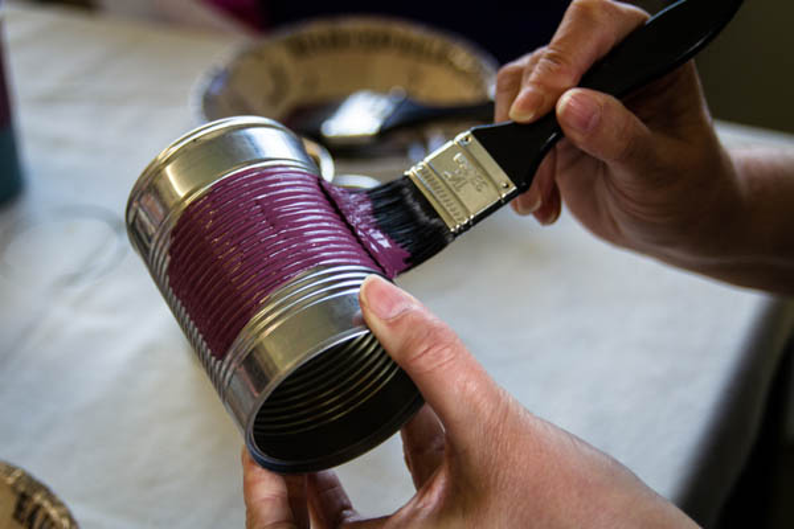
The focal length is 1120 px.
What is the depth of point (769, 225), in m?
0.497
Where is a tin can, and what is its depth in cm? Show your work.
Pixel: (267, 294)
Endpoints: (191, 132), (350, 458)
Apparent span = √((350 - 191)² + (458 - 132)²) = 363 px
Real span ≈ 11.1 cm
Depth = focal length × real span / apparent span = 1120 × 11.1 / 363 = 34.2 cm
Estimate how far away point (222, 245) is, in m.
0.335
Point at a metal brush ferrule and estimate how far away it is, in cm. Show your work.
Pixel: (462, 181)
Endpoints: (420, 162), (503, 203)
Apparent span = √((503 - 420)² + (203 - 162)²) = 93 px
Real span ≈ 3.2 cm
Depth = focal length × real span / apparent span = 1120 × 3.2 / 93 = 38.5 cm
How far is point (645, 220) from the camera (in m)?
0.489
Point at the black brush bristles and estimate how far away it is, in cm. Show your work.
Pixel: (409, 220)
Endpoints: (380, 185), (437, 253)
Apparent span = √((437 - 380)² + (253 - 185)²) = 89 px
Real span ≈ 3.0 cm
Depth = focal length × real span / apparent span = 1120 × 3.0 / 89 = 37.8 cm
